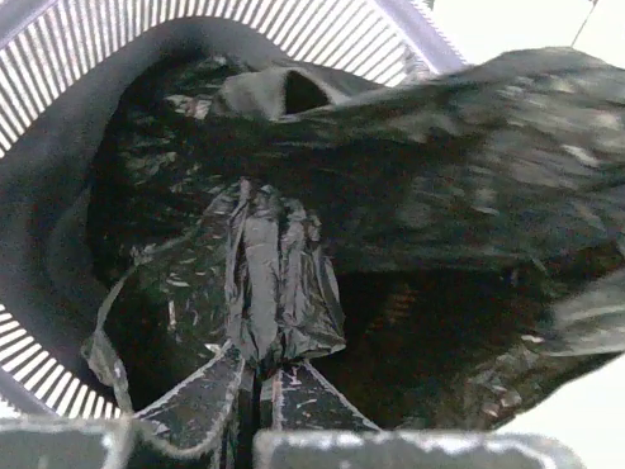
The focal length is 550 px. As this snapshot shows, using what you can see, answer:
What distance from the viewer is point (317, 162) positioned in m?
0.152

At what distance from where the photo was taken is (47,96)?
0.285 metres

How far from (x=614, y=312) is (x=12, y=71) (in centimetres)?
24.4

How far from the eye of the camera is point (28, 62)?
9.56 inches

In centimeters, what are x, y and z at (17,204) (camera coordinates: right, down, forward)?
(-18.1, -1.8, 32.8)

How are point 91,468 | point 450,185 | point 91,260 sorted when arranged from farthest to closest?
1. point 91,260
2. point 450,185
3. point 91,468

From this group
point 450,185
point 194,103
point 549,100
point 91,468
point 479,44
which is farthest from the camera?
point 479,44

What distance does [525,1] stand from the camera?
687mm

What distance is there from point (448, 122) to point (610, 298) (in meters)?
0.051

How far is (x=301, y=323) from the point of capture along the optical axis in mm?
123

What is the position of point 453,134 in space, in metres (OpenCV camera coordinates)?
(0.032, -0.022, 0.126)

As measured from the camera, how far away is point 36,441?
0.032 meters

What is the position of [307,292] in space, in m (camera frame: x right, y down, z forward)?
(-0.001, 0.014, 0.129)

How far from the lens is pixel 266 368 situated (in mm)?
101

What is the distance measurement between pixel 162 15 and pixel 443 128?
243mm

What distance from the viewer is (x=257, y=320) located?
0.121m

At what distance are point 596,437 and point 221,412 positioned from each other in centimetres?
71.1

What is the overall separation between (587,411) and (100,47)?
652mm

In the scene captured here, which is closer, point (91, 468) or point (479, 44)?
point (91, 468)

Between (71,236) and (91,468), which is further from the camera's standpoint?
(71,236)

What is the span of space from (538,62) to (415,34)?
182mm

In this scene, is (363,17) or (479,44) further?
(479,44)

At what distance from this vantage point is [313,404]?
0.274 feet
